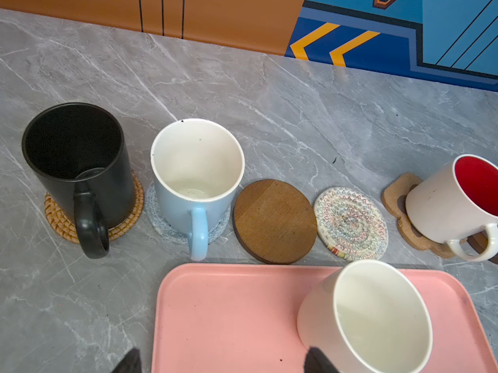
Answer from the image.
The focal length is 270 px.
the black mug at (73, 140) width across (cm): 7
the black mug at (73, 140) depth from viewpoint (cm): 27
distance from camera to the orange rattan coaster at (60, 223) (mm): 295
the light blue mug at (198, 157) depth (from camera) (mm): 288
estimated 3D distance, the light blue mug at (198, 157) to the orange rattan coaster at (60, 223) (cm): 17
